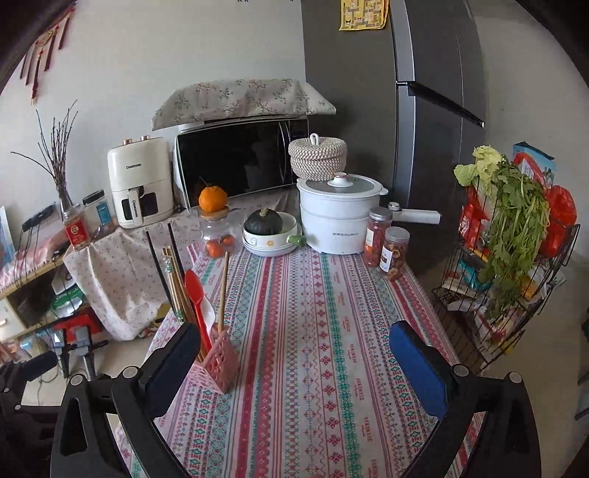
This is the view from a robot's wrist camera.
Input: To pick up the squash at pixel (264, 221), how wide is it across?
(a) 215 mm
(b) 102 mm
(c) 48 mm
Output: (b)
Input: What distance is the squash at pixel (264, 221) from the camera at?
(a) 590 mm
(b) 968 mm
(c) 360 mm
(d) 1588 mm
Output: (a)
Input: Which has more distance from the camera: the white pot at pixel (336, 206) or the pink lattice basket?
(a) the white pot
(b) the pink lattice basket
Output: (a)
